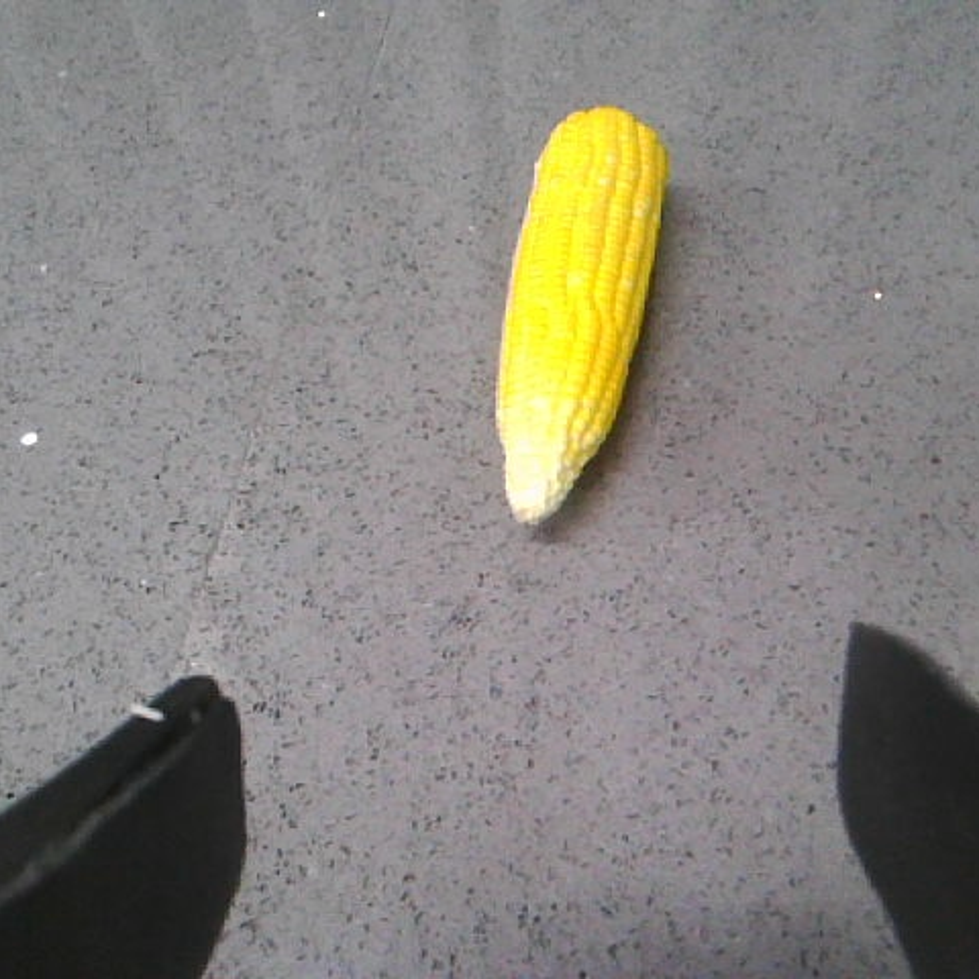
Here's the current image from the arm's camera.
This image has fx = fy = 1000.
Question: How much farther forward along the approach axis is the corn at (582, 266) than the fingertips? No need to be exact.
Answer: Roughly 25 cm.

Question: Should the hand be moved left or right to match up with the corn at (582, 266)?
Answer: Right, that's it.

